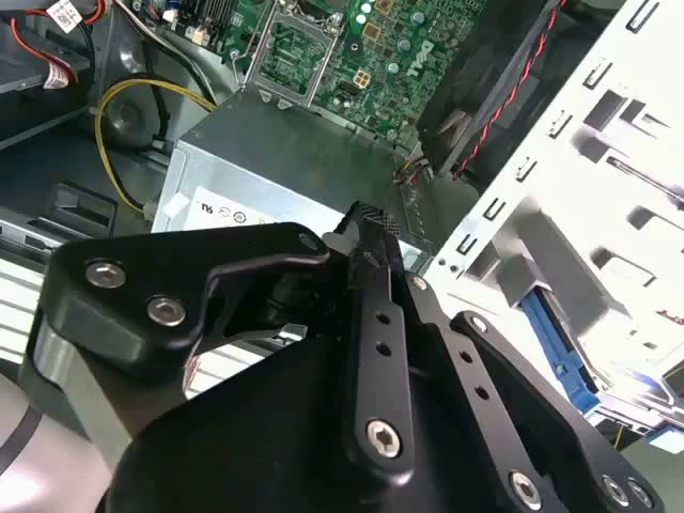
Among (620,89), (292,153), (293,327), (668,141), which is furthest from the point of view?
(668,141)

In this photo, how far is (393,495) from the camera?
0.064 meters

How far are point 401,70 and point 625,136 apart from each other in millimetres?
189

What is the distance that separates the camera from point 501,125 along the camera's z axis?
0.619 feet

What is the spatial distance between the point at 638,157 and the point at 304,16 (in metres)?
0.287

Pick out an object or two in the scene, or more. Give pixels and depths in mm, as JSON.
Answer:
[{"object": "power supply", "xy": [279, 172], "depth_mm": 222}]

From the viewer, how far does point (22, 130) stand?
0.884 ft

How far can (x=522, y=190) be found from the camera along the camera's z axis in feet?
0.623

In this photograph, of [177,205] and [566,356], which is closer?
[177,205]

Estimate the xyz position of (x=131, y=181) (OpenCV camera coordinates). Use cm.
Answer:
(-16.2, -5.6, 32.8)

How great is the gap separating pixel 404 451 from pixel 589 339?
0.838 ft

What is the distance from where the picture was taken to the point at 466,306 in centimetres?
44.3

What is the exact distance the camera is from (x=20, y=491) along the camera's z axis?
1.222 feet

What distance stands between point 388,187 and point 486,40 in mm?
100

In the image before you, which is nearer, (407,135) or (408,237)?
(408,237)

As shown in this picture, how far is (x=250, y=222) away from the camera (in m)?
0.223

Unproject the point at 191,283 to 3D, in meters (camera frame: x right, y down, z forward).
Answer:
(-0.029, 0.006, 0.082)

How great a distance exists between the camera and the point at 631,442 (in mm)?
1783
